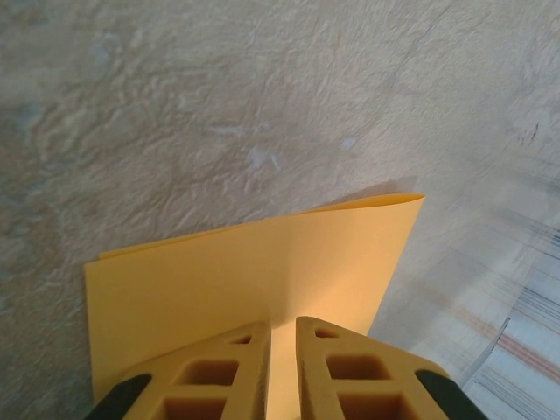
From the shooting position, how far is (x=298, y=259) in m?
0.088

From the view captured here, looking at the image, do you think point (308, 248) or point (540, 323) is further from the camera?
point (540, 323)

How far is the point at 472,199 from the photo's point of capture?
0.535 ft

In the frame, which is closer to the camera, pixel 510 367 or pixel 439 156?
pixel 439 156

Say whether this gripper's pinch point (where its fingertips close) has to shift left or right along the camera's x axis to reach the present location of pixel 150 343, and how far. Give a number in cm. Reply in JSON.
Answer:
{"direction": "left", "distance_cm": 2.6}

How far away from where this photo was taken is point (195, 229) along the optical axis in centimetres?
6.3

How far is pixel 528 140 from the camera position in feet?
0.598

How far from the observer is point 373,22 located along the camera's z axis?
0.227 ft

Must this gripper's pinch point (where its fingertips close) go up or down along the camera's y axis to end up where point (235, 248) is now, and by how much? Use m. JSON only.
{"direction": "up", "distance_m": 0.026}

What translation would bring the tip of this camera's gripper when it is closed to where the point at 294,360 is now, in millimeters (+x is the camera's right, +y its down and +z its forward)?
(5, 16, 19)

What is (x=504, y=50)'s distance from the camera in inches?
4.53

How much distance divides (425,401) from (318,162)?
1.95 inches

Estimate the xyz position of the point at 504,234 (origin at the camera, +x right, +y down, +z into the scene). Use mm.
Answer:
(169, 19, 250)

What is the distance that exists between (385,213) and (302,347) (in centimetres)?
5.1

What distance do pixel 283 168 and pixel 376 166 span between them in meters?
0.035

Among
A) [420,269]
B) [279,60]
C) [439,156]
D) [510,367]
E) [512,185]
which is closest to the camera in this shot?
[279,60]

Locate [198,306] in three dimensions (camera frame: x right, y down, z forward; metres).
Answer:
(-0.016, 0.021, 0.071)

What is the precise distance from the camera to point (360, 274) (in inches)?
4.53

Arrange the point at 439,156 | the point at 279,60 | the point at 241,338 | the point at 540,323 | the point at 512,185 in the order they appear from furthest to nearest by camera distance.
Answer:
the point at 540,323 → the point at 512,185 → the point at 439,156 → the point at 241,338 → the point at 279,60

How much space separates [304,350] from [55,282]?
4.9 centimetres

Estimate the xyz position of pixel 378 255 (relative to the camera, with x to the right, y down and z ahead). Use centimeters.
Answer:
(3.5, 1.6, 11.7)

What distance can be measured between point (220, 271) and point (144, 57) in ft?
0.141

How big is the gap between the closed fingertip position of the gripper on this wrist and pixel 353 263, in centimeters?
3.2

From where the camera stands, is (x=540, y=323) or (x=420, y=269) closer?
(x=420, y=269)

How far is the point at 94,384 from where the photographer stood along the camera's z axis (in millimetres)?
62

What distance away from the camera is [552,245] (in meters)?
0.534
